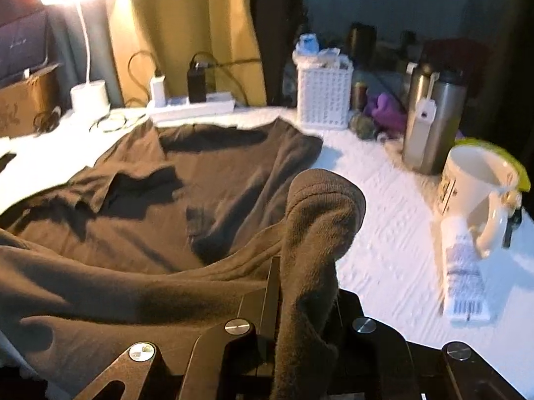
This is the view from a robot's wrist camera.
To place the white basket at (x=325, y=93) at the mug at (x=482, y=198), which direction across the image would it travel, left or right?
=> right
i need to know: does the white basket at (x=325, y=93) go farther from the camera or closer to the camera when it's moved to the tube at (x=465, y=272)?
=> closer
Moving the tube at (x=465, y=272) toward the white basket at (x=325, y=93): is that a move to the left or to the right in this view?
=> left
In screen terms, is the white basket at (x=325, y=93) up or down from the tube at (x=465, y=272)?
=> up
